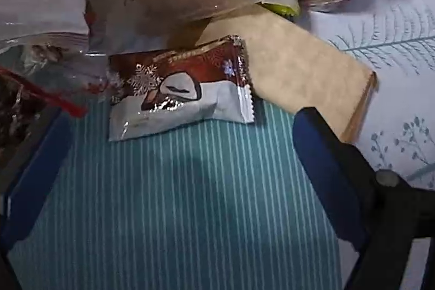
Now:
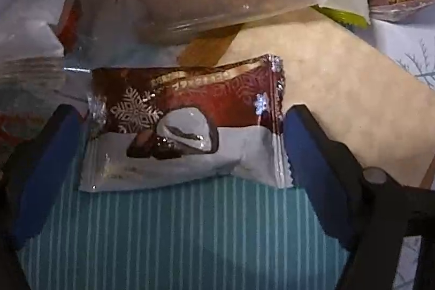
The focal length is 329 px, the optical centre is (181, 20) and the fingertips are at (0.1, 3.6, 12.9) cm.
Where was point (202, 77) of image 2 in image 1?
[186, 53]
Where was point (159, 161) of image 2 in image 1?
[163, 110]
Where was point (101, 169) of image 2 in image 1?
[124, 122]
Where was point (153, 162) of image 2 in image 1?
[159, 111]
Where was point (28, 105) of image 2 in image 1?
[63, 83]
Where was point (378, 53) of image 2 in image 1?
[308, 34]
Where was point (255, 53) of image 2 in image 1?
[221, 35]
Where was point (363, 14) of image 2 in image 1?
[294, 7]
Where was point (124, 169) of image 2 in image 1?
[140, 119]
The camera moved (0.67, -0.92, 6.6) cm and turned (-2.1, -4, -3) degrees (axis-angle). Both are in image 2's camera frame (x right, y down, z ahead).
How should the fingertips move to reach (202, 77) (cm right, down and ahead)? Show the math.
In image 1: (186, 53)
Lens distortion: small
With the camera's turn undone = (186, 53) rotated by (2.1, 4, 3) degrees = (208, 42)
Disparity in y = 42 − 77 = -35 px
Pixels from centre = 42 − 20 = 22 px
Depth = (focal length × move down − pixels from centre × move ahead) / disparity = (329 × (-0.92) − 22 × 6.6) / (-35) = (-302.68 − 145.2) / (-35) = -447.88 / (-35) = 12.8 cm
Right of the camera = (x − centre x) × depth / focal length = (202 − 181) × 12.8 / 329 = 0.8 cm
Down from the camera = (y − centre y) × depth / focal length = (77 − 20) × 12.8 / 329 = 2.2 cm
Offset = (right, down, depth) − fingertips = (0.8, 2.2, 12.8) − (0.1, 3.6, 12.9) = (0.7, -1.4, -0.1) cm
Between the fingers? maybe
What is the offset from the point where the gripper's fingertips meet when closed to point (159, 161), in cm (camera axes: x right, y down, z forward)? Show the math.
In image 1: (163, 110)
Lens distortion: too large to triangulate
Depth by eye ≈ 11.2 cm
Right of the camera ≈ -0.8 cm
Down from the camera ≈ 5.2 cm
Offset = (right, down, depth) − fingertips = (-0.8, 5.2, 11.2) − (0.1, 3.6, 12.9) = (-0.9, 1.6, -1.7) cm
Between the fingers? maybe
